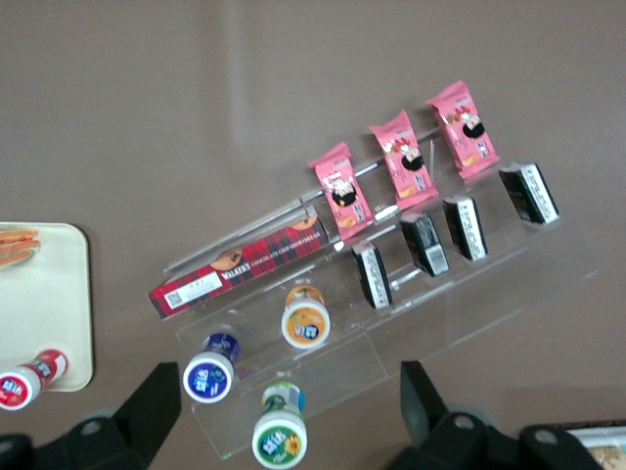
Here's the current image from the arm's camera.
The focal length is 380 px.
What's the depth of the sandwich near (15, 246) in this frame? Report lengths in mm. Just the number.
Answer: 550
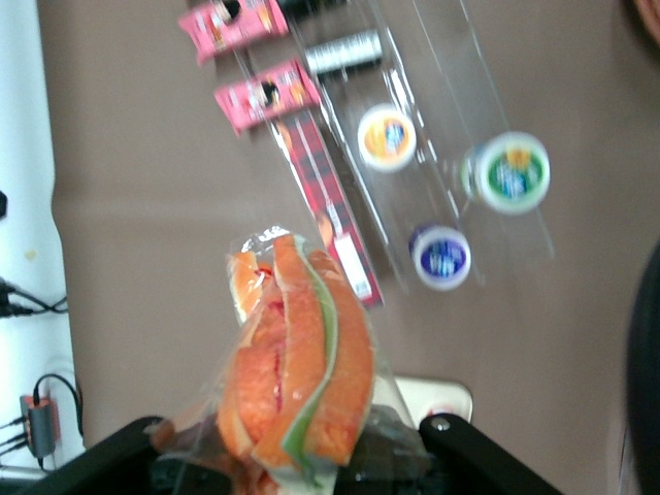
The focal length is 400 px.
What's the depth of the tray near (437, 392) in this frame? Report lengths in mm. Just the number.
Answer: 601
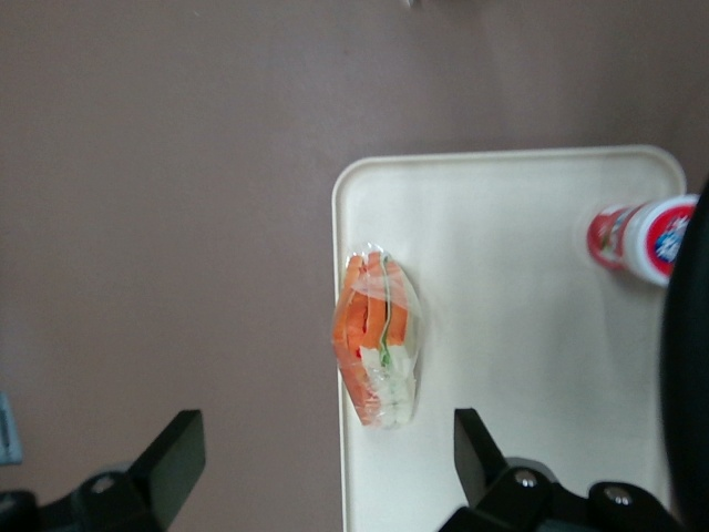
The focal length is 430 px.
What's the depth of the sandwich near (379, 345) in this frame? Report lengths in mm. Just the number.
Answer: 284
